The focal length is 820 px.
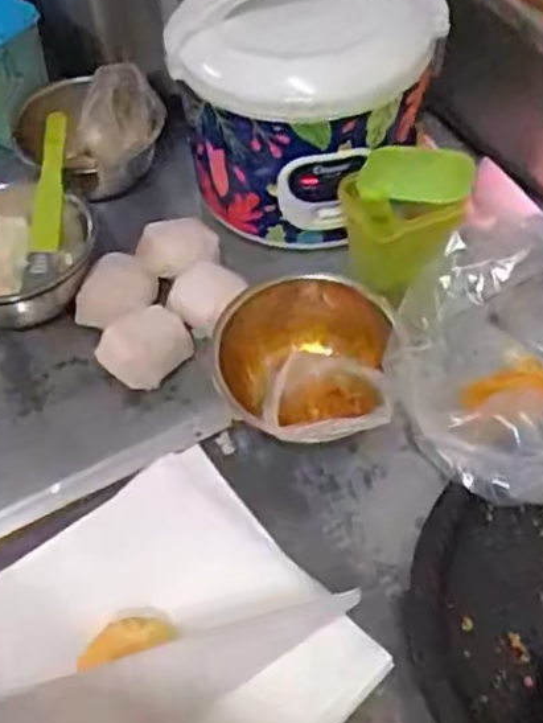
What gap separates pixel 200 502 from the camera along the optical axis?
71.2 centimetres

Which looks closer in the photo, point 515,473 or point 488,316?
point 515,473

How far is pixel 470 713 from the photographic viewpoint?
59.9 centimetres

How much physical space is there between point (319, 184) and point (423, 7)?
189 millimetres

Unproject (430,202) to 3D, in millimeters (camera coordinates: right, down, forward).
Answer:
(136, -136, 697)

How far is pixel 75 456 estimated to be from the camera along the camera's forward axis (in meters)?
0.75

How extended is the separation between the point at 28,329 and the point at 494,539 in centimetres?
49.2

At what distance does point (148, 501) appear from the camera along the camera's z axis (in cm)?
71.2

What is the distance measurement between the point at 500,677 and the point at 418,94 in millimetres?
508

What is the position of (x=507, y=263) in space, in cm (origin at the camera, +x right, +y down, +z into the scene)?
(20.2, -8.4, 69.3)

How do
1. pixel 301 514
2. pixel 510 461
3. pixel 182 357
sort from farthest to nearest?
pixel 182 357 > pixel 301 514 > pixel 510 461

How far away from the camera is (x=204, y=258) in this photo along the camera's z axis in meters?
0.85

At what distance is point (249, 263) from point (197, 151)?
126 millimetres

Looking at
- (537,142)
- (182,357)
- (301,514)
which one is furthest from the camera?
(537,142)

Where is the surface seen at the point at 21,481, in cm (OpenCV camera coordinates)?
(-22.3, 10.7, 74.4)

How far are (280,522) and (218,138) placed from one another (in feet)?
1.19

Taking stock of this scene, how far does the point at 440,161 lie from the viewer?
71.8cm

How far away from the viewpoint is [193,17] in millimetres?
739

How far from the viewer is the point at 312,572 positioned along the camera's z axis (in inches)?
27.11

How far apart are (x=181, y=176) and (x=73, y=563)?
1.374 feet

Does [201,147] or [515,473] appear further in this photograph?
[201,147]

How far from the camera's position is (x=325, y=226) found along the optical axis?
812 mm

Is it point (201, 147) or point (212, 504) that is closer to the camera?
point (212, 504)
